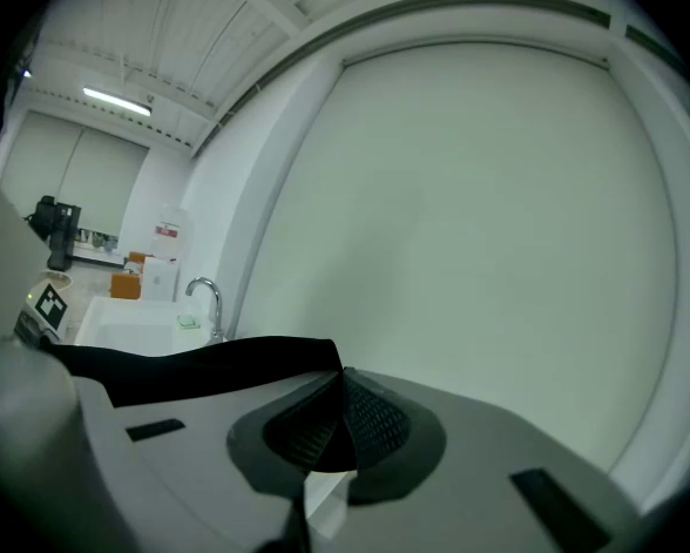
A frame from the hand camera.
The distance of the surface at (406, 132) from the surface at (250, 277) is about 83.9 cm.
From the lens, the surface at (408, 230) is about 43.0 cm away.
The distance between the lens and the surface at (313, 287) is 55.1 cm.
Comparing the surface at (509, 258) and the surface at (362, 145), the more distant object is the surface at (362, 145).
